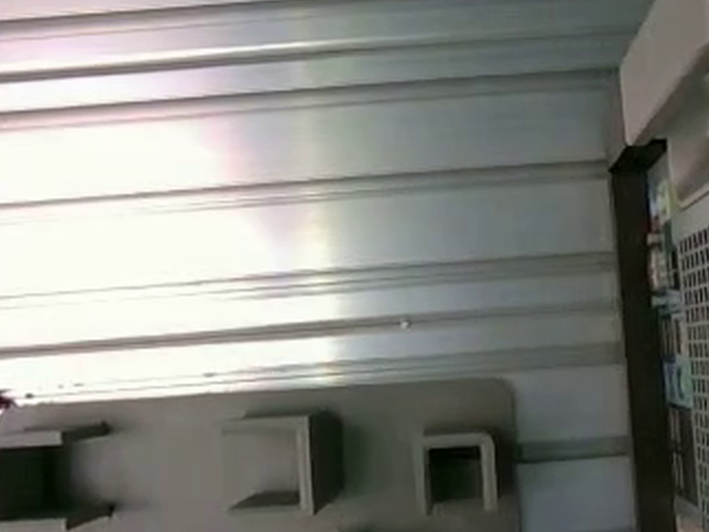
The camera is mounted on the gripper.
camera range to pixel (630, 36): 37.0 cm
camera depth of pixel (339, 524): 36.2 cm
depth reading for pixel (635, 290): 34.2 cm
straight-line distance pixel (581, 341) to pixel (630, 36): 13.2 cm
